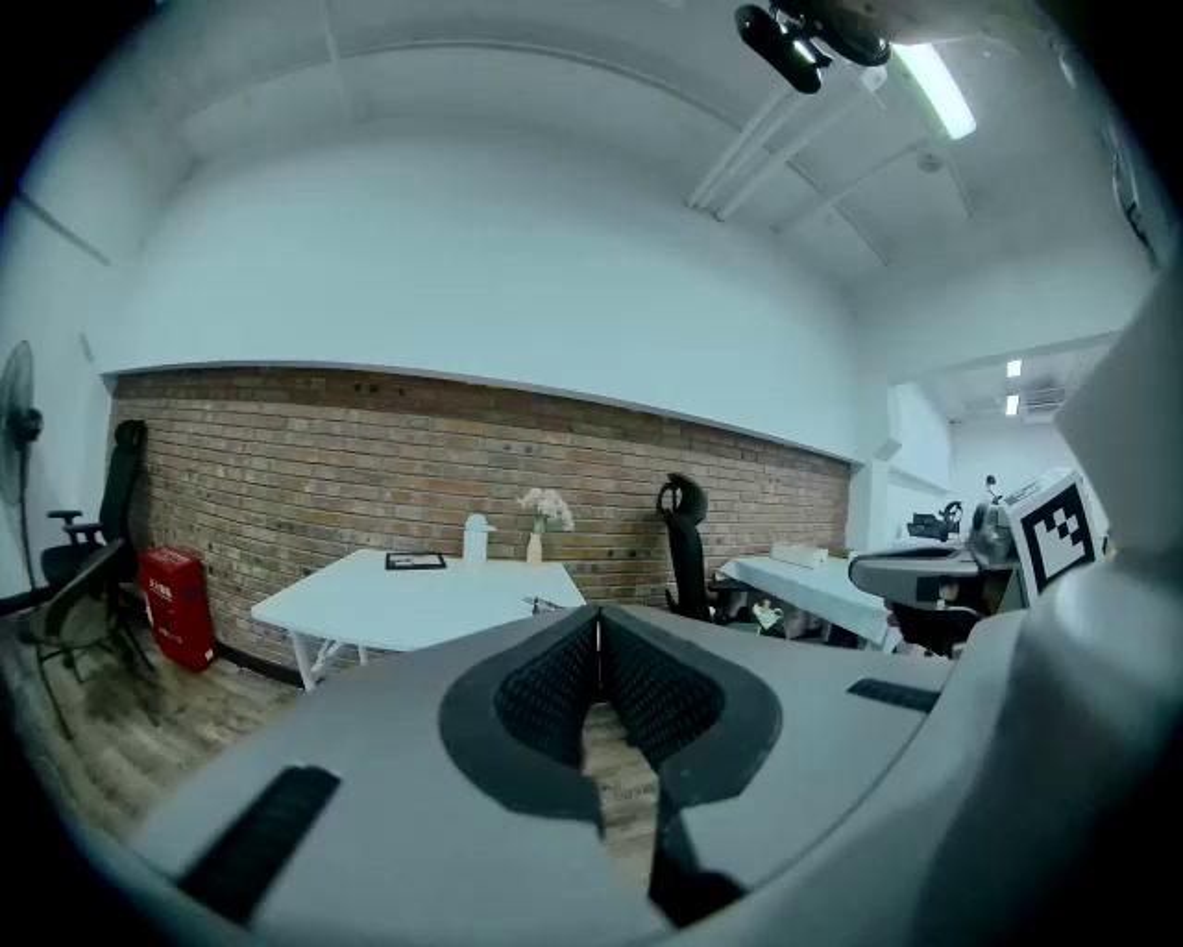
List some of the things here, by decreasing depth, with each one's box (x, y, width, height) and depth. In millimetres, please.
white box: [771, 542, 57, 26], 1158 mm
white pitcher: [462, 514, 33, 52], 906 mm

